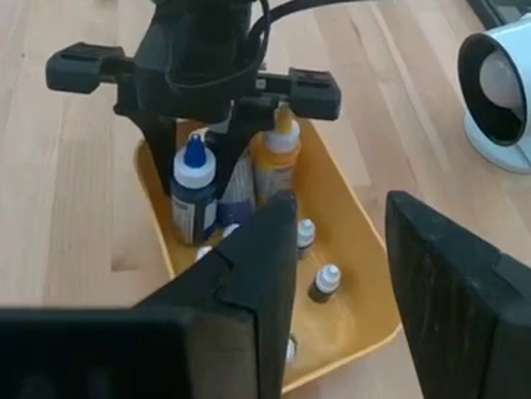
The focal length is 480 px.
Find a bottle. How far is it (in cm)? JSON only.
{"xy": [192, 166], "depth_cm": 32.0}
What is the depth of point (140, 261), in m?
0.376
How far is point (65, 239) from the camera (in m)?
0.376
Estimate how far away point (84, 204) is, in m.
0.398
